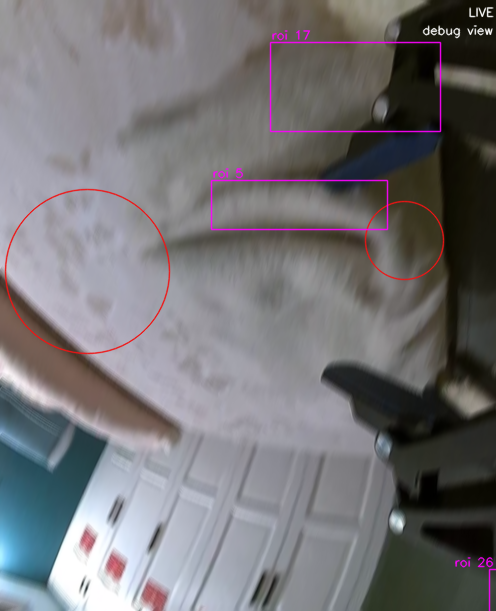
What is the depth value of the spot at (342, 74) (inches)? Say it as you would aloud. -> Four inches
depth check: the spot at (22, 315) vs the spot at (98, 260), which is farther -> The spot at (22, 315)
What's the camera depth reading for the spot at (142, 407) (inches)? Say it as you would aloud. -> Thirty-eight inches
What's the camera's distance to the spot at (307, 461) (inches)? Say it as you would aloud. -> Fifty-two inches
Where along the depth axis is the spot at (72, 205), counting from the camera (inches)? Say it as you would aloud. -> Ten inches
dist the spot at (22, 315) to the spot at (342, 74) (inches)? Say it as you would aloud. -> Thirty-five inches
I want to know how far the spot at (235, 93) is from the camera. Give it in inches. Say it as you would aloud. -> Five inches
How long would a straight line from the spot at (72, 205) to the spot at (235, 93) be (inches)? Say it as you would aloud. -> Nine inches
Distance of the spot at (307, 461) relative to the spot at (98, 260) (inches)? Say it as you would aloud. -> Fifty-six inches
